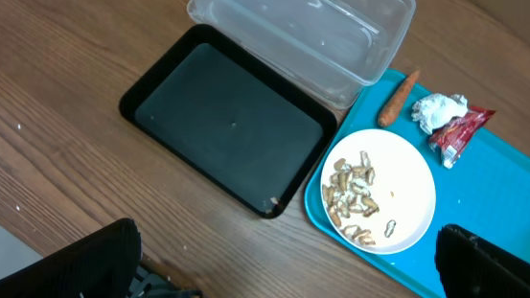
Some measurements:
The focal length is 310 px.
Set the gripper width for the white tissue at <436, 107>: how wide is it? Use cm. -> 5.2cm.
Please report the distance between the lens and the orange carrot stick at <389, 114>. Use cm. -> 50.5cm.
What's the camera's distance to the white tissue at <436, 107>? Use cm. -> 51.1cm.
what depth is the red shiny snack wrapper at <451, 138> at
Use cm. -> 51.4cm.
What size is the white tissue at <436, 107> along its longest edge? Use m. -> 0.088m.
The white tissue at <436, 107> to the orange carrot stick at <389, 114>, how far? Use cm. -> 8.1cm.
